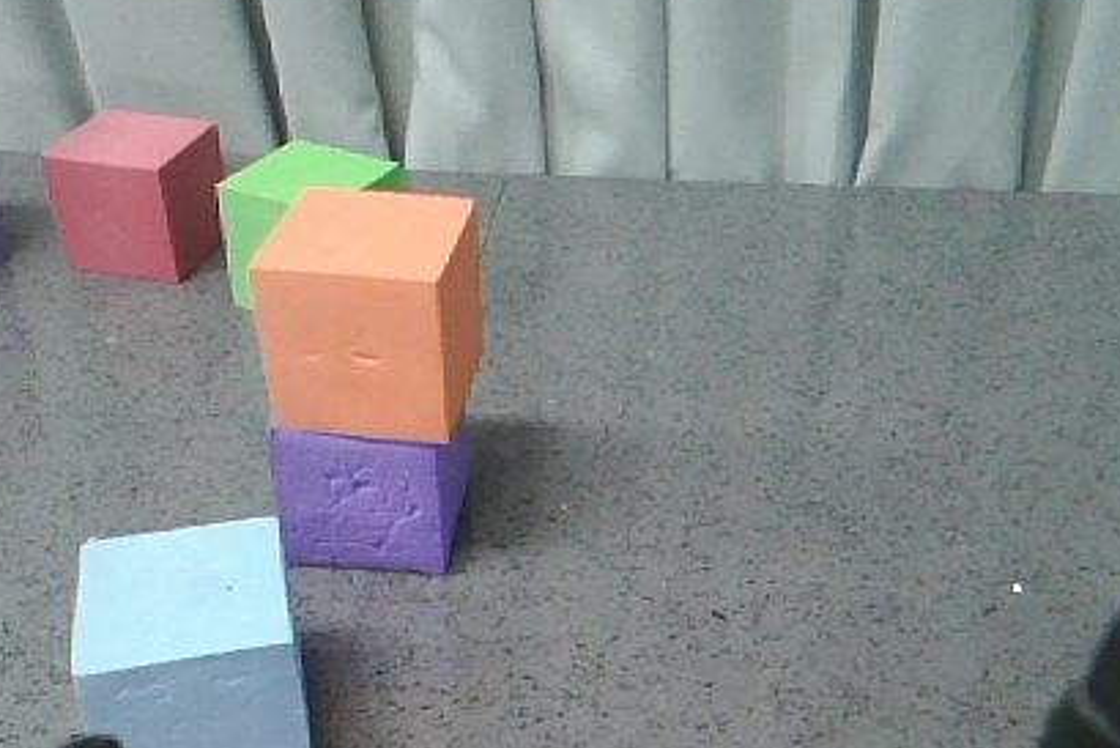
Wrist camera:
Query: If we keep only the pixel columns to the left of the top blue block at [165, 595]'s center, is the large orange cube at [365, 278]'s center kept?
1. no
2. yes
Result: 1
Query: Seen from the camera, does reaching the top blue block at [165, 595] from its left put the hand between the large orange cube at [365, 278] and the top blue block at [165, 595]?
1. no
2. yes
Result: 1
